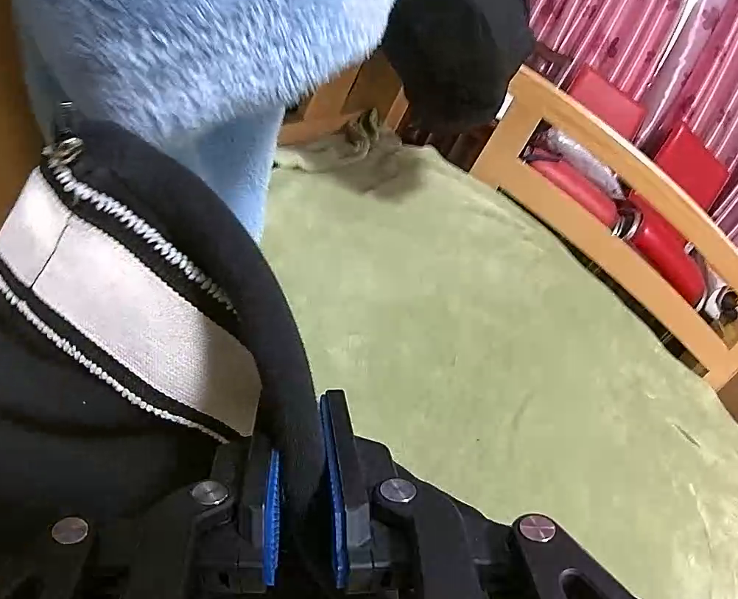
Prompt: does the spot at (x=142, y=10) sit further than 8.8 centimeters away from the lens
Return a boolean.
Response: true

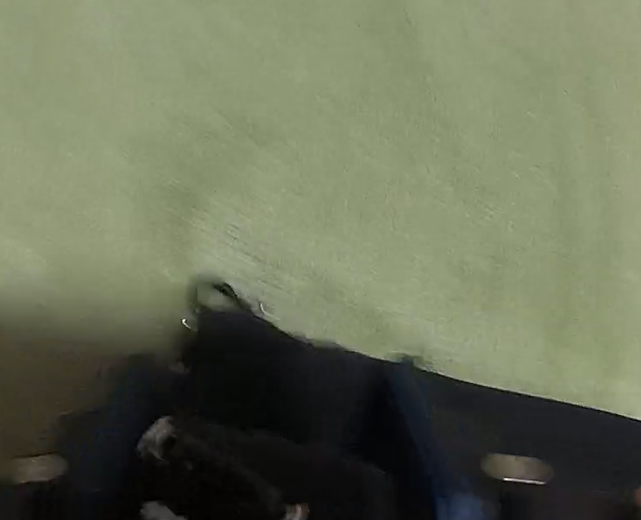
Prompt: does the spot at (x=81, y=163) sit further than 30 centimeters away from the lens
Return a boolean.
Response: false

